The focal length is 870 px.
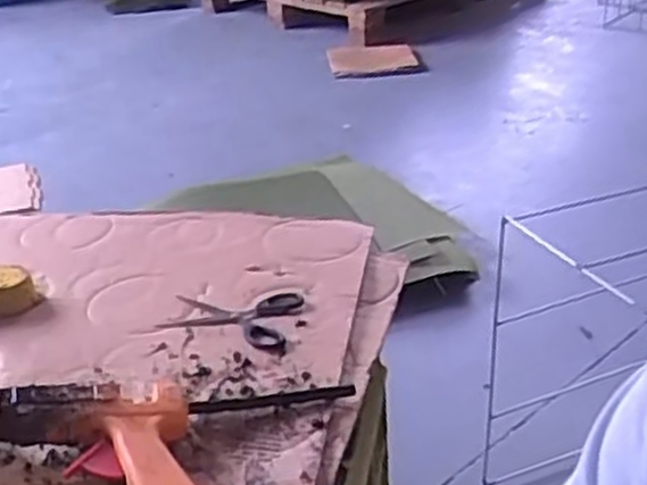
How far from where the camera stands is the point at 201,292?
932mm

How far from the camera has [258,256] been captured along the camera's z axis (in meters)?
1.001

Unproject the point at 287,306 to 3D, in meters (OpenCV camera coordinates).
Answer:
(-0.038, 0.066, 0.899)

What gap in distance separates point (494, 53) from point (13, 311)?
218.5cm

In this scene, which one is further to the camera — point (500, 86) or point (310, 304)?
point (500, 86)

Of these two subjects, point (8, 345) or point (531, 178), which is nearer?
point (8, 345)

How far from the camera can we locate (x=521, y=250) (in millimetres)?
1316

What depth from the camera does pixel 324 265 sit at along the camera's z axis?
98.1cm

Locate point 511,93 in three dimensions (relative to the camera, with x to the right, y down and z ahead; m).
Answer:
(0.523, -0.417, 2.459)

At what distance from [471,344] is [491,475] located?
39.4 cm

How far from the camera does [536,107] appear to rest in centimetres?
237.2

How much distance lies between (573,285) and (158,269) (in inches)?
26.26

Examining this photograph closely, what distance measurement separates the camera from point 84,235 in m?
1.069

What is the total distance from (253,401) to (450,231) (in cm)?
101.7

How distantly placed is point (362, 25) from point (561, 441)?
1.965 m

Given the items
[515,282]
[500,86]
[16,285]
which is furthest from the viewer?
[500,86]

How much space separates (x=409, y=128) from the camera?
225.1cm

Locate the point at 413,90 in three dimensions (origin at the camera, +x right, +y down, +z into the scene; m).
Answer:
(0.258, -0.439, 2.518)

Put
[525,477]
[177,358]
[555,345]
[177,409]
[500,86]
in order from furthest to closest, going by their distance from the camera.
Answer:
[500,86] → [555,345] → [525,477] → [177,358] → [177,409]

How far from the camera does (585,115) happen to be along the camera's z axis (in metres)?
2.373

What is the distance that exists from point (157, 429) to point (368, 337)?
249 millimetres

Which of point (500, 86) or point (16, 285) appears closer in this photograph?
point (16, 285)

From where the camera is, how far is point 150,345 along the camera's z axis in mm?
842
